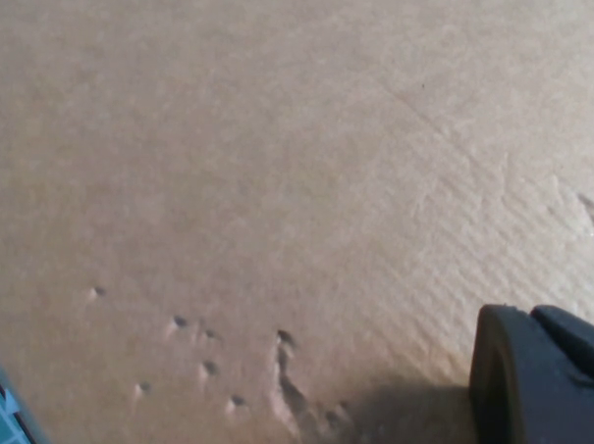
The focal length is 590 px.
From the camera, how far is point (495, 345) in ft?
0.340

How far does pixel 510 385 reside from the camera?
89 millimetres

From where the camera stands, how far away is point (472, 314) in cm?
13.2

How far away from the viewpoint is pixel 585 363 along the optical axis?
93mm

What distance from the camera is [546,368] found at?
91 millimetres

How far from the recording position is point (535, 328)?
0.345 ft
